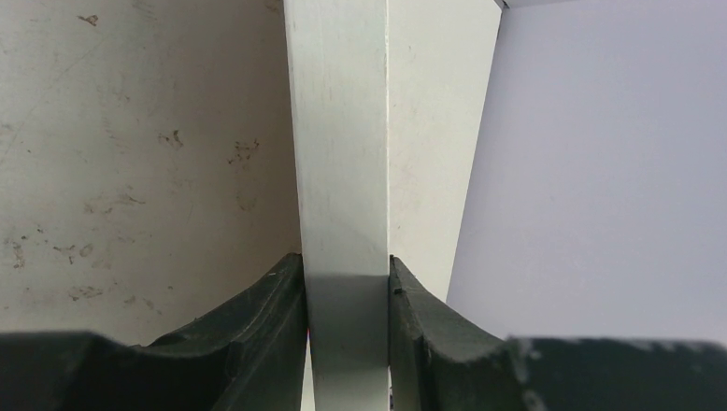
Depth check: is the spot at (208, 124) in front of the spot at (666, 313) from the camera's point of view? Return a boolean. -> True
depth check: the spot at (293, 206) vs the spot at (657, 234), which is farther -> spot at (657, 234)
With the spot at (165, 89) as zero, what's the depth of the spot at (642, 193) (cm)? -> 34.5
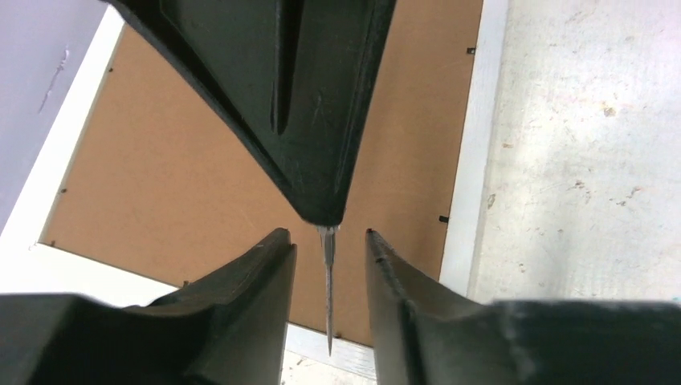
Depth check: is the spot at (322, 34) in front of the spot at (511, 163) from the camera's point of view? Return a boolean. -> True
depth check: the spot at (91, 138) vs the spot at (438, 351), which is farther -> spot at (91, 138)
